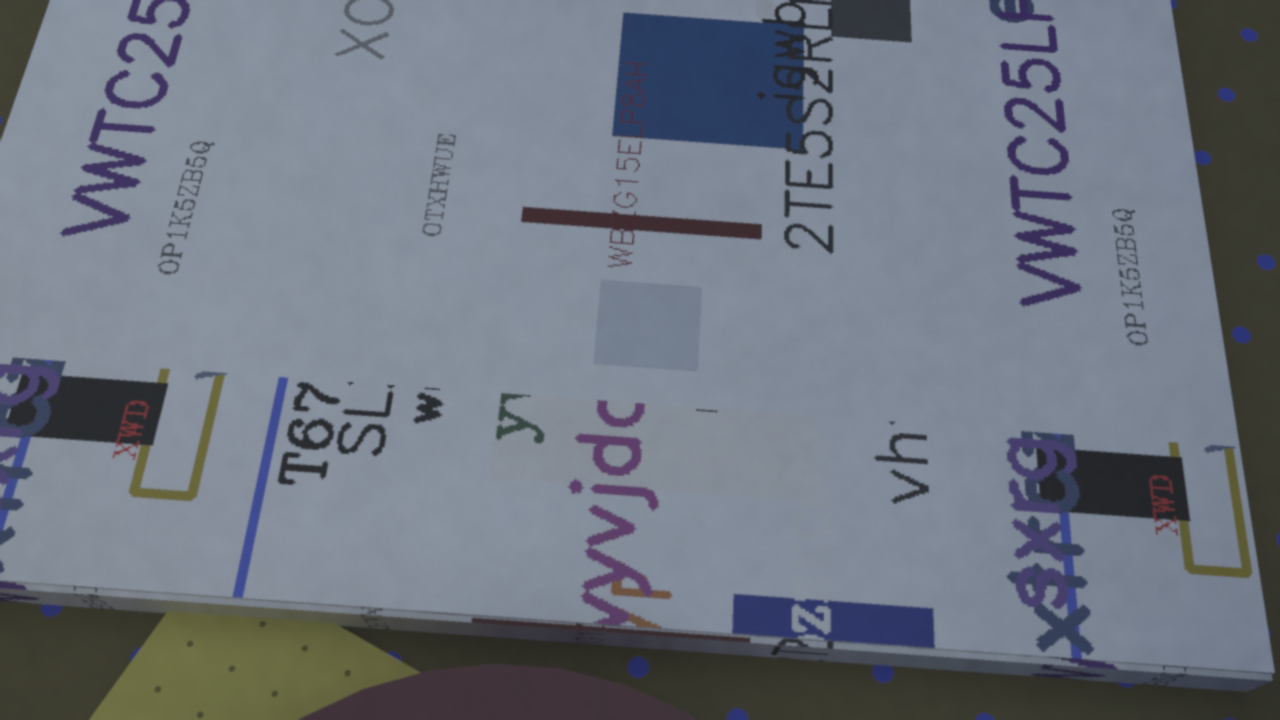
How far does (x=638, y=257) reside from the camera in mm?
227

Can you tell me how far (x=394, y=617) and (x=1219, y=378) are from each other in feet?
0.479

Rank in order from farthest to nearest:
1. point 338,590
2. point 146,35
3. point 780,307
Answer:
point 146,35 > point 780,307 > point 338,590

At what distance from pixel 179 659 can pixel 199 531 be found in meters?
0.020

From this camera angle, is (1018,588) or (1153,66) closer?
(1018,588)

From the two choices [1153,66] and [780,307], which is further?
[1153,66]

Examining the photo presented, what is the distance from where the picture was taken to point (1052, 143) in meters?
0.241

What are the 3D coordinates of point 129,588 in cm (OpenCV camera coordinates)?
(-8.0, 3.6, 19.7)

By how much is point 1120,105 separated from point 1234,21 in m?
0.046

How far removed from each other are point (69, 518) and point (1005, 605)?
0.492ft

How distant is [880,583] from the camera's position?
0.202 metres

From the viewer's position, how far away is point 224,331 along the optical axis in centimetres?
21.7

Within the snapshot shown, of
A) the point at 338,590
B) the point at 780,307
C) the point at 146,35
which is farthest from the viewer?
the point at 146,35

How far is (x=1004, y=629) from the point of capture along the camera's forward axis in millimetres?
199

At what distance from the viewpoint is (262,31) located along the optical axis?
0.807 feet

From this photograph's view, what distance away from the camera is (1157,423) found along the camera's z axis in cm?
21.6

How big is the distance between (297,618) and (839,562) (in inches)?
3.45

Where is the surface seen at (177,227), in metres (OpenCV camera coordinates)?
(-0.083, -0.024, 0.226)

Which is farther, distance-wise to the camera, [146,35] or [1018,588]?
[146,35]

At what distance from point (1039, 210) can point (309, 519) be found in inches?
5.56

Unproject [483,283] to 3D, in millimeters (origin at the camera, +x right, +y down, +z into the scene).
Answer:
(-28, -14, 223)

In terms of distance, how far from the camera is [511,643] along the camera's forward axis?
0.205 m

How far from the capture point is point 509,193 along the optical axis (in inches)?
9.12
